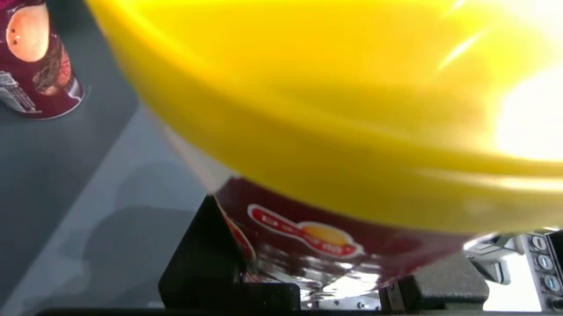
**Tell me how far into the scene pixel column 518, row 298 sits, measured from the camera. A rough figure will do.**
39 centimeters

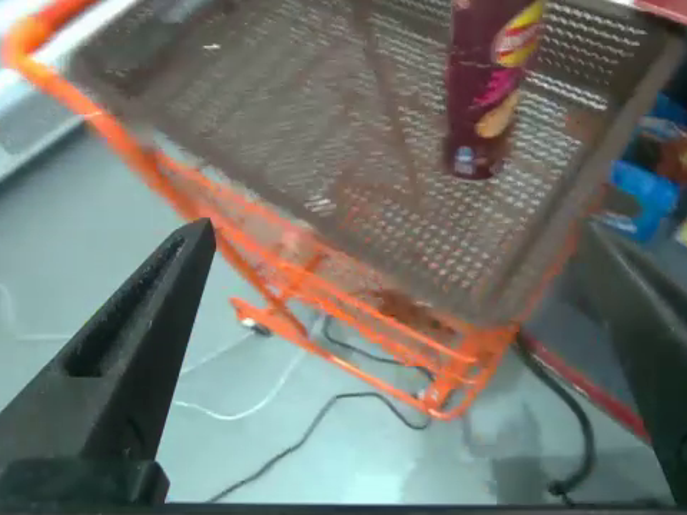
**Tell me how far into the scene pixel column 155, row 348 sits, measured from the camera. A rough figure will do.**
9 centimeters

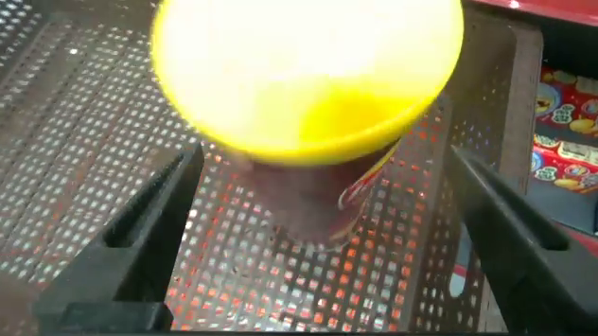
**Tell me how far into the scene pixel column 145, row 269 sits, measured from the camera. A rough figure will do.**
8 centimeters

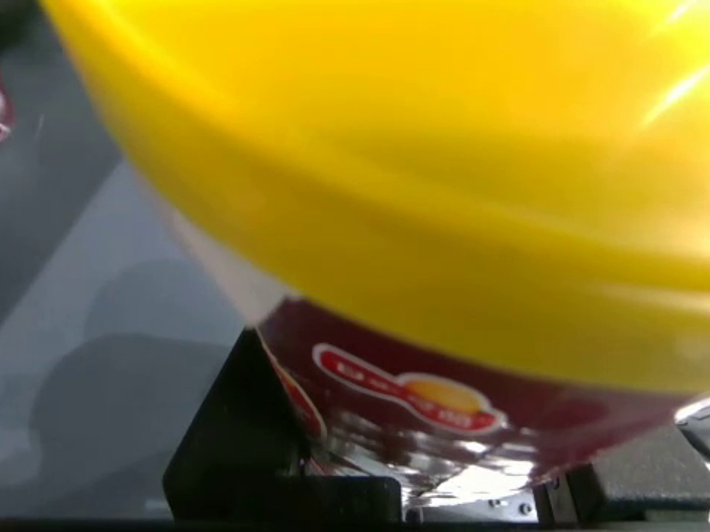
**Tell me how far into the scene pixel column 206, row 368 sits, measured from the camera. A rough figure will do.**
24 centimeters

